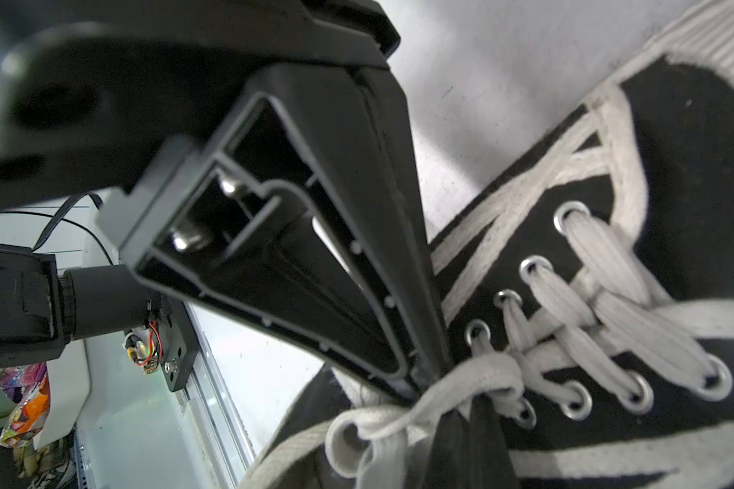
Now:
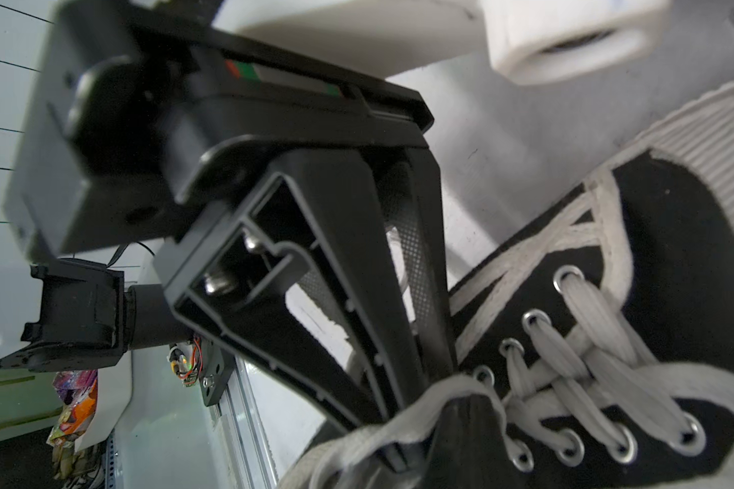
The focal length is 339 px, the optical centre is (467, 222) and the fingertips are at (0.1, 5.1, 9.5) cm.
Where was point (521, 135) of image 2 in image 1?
[502, 66]
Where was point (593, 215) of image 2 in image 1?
[599, 138]
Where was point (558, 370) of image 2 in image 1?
[561, 319]
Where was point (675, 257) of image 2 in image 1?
[694, 182]
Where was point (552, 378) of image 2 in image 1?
[554, 328]
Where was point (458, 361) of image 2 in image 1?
[447, 322]
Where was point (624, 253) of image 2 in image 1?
[638, 180]
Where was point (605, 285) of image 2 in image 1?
[616, 220]
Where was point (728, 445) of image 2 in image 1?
out of view
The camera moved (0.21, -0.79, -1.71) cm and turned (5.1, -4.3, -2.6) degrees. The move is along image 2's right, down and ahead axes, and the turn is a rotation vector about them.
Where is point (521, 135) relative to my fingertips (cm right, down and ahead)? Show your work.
Same point in image 1: (502, 66)
Lens distortion: small, but non-square pixels can throw off triangulation
Depth ≈ 15.9 cm
Right of the camera ≈ 2.5 cm
Down from the camera ≈ -3.8 cm
Offset = (right, down, depth) − fingertips = (2.5, -3.8, 15.9) − (0.1, 5.1, 9.5) = (2.4, -8.9, 6.4) cm
Between the fingers? no
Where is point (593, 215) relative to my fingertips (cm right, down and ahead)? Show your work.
Same point in image 1: (599, 138)
Lens distortion: small, but non-square pixels can throw off triangulation
Depth ≈ 9.4 cm
Right of the camera = (x − centre x) × depth ÷ focal length = (593 − 467) × 9.4 ÷ 339 = 3.5 cm
Down from the camera = (y − centre y) × depth ÷ focal length = (215 − 222) × 9.4 ÷ 339 = -0.2 cm
Offset = (right, down, depth) − fingertips = (3.5, -0.2, 9.4) − (0.1, 5.1, 9.5) = (3.4, -5.3, -0.1) cm
Between the fingers? no
